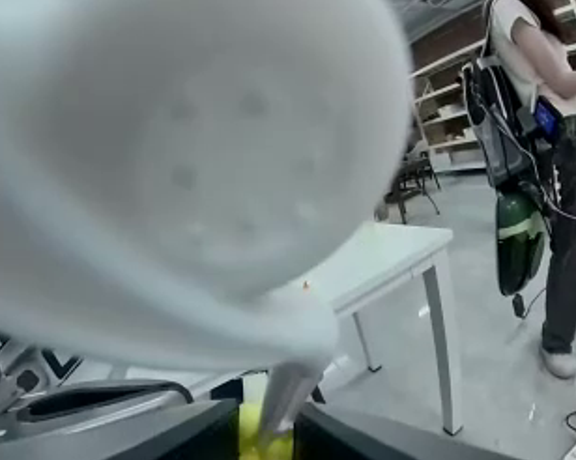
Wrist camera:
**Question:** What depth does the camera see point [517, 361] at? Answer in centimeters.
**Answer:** About 94 centimeters from the camera.

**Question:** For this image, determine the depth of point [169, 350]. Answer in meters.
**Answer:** 0.06 meters.

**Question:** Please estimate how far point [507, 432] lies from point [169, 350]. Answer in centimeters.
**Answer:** Around 120 centimeters, point to point.

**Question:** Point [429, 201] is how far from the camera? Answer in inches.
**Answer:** I'd estimate 142 inches.

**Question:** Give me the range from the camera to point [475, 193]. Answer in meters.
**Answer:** About 3.27 meters from the camera.

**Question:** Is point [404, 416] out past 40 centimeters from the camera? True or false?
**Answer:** True

